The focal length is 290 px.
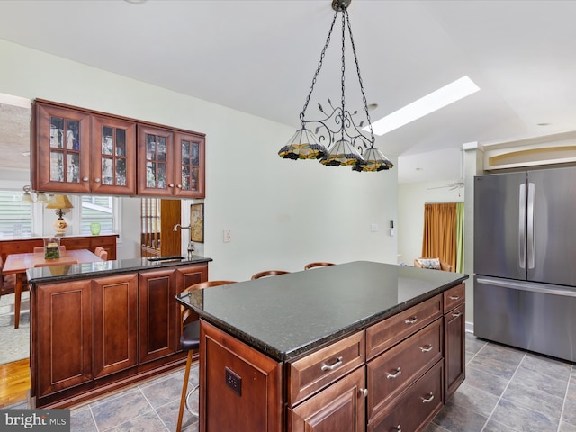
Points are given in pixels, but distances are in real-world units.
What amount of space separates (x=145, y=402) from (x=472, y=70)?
154 inches

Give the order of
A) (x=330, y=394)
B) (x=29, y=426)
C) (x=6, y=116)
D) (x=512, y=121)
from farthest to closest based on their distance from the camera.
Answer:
1. (x=512, y=121)
2. (x=6, y=116)
3. (x=29, y=426)
4. (x=330, y=394)

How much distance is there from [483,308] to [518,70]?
2.49 m

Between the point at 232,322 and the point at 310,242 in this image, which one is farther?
the point at 310,242

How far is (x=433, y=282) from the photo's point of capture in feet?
6.47

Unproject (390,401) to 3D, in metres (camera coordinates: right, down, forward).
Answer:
(0.52, 0.94, 1.46)

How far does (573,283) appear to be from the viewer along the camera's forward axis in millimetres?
2801

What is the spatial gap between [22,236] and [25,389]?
4.71m

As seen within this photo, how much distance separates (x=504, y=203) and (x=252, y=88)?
9.74 feet

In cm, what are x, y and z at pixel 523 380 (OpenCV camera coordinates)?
(205, 143, 252)

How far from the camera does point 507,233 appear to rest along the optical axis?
3166 mm

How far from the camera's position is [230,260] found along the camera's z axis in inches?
122

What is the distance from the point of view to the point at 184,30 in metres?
2.00

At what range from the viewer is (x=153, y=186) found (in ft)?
8.39

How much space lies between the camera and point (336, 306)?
1.44 meters

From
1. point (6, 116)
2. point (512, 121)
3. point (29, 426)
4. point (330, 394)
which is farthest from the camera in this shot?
point (512, 121)

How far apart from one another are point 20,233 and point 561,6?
811cm

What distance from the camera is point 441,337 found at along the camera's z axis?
1.92 m

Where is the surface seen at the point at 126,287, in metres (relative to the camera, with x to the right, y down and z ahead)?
(-1.27, 0.56, 2.27)

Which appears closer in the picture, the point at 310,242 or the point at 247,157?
the point at 247,157

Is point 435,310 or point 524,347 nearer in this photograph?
point 435,310

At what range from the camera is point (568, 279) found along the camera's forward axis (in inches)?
111

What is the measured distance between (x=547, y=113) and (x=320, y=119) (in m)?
2.53
